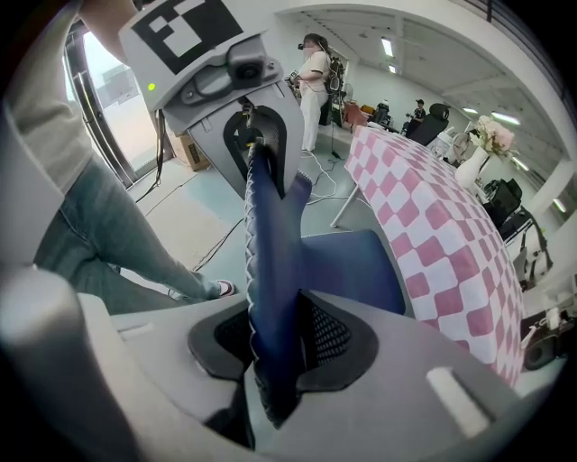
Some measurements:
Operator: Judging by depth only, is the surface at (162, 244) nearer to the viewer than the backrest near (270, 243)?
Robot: no
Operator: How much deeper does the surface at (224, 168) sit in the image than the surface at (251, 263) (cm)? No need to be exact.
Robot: approximately 3cm
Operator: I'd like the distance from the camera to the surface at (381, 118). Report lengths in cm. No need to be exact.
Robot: approximately 382cm
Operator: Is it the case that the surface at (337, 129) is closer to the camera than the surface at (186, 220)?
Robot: no
